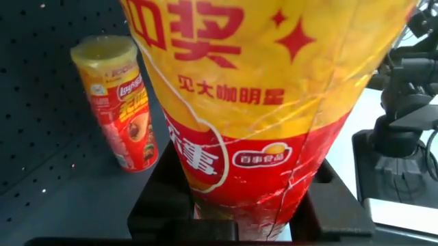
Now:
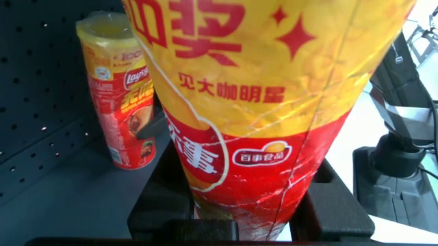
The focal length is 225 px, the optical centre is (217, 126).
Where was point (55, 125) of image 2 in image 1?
[66, 139]
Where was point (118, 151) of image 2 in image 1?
[123, 156]
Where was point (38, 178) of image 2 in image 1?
[57, 187]
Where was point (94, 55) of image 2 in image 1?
[88, 75]
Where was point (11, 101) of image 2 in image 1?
[27, 122]
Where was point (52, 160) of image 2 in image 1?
[68, 170]
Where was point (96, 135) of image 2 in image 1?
[104, 145]
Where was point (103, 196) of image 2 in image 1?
[114, 198]
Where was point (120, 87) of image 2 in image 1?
[115, 100]
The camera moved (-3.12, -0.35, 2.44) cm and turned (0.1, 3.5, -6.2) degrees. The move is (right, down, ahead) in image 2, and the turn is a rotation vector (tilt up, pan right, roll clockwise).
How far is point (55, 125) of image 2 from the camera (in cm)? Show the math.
In image 1: (66, 139)
Lens distortion: small
Corrected for the turn = (66, 139) rotated by (-0.1, -3.5, 6.2) degrees = (45, 122)
Shift in x = 45 - 55 = -10 px
Pixels from centre = 45 - 217 = -172 px
Depth = (focal length · move right - pixels from centre · move ahead) / shift = (225 · (-3.12) - (-172) · 2.44) / (-10) = (-702 - (-419.68)) / (-10) = -282.32 / (-10) = 28.2 cm
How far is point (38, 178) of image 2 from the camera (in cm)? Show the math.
In image 1: (57, 187)
Lens distortion: small
Corrected for the turn = (57, 187) rotated by (-0.1, -3.5, 6.2) degrees = (29, 171)
Shift in x = 29 - 38 = -9 px, too small to triangulate
Depth by eye ≈ 28.1 cm
